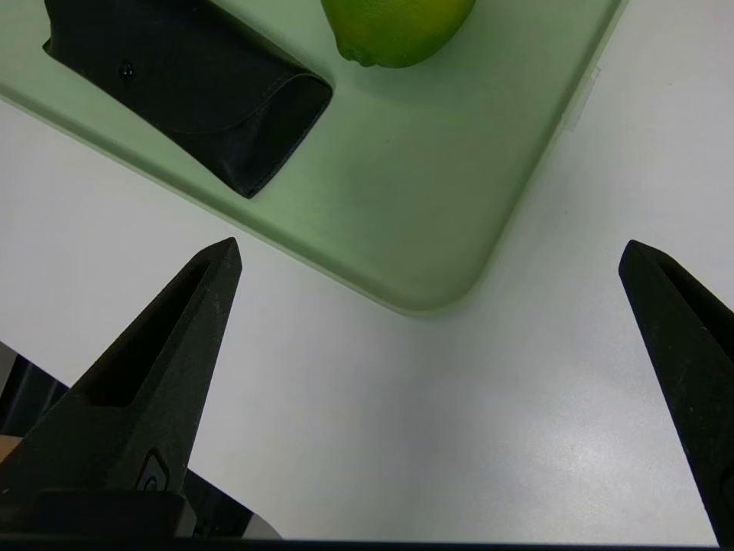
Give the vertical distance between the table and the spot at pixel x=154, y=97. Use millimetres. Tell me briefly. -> Its height is 32 mm.
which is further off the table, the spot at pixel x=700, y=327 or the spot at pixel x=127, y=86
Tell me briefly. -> It's the spot at pixel x=700, y=327.
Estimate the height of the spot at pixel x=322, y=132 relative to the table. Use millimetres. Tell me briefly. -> It's 0 mm up.
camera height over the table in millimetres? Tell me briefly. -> It's 244 mm up.
